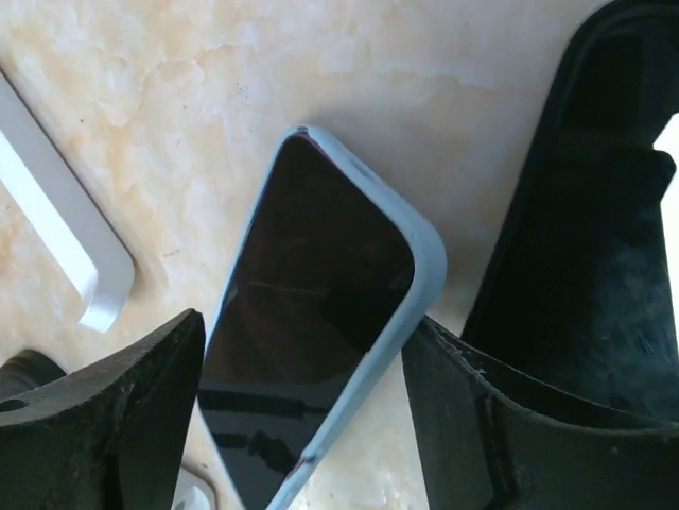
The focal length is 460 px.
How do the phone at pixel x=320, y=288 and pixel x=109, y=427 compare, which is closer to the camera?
pixel x=109, y=427
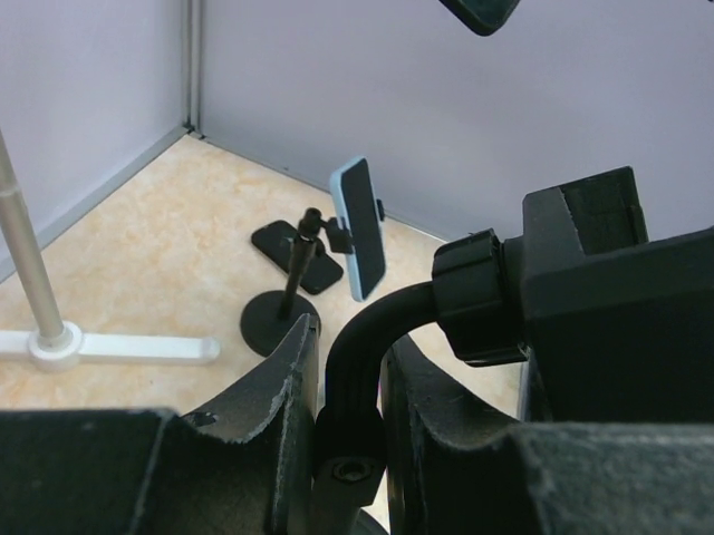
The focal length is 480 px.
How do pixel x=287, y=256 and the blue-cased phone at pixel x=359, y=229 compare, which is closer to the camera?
blue-cased phone at pixel x=359, y=229
